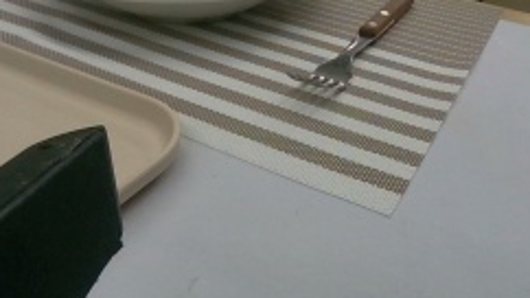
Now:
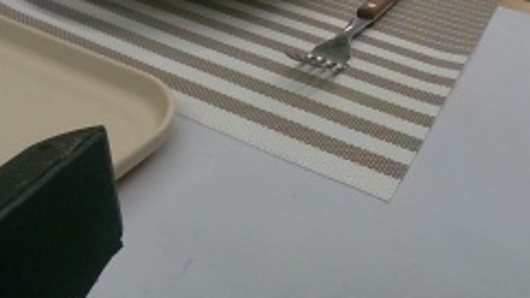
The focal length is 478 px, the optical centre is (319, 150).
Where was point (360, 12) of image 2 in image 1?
[362, 31]
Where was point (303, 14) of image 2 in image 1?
[306, 35]
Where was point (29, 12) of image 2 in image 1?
[43, 43]
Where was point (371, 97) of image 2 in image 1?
[372, 114]
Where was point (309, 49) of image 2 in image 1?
[312, 69]
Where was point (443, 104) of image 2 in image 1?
[445, 118]
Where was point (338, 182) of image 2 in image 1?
[340, 199]
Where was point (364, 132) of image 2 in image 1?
[366, 149]
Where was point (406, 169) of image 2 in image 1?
[407, 184]
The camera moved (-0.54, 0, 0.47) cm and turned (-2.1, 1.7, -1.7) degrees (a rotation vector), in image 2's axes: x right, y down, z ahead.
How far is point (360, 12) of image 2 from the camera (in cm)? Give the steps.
Match in image 1: (362, 31)
Lens distortion: small
Without the rotation = (362, 31) rotated by (2.1, -1.7, 1.7) degrees = (352, 14)
Shift in x = 352 - 360 = -8 px, too small to triangulate
Estimated depth: about 32.3 cm
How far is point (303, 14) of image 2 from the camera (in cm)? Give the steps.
Match in image 1: (306, 35)
Lens distortion: small
Without the rotation = (306, 35) rotated by (2.1, -1.7, 1.7) degrees = (295, 16)
Shift in x = 295 - 303 = -8 px, too small to triangulate
Estimated depth: about 32.6 cm
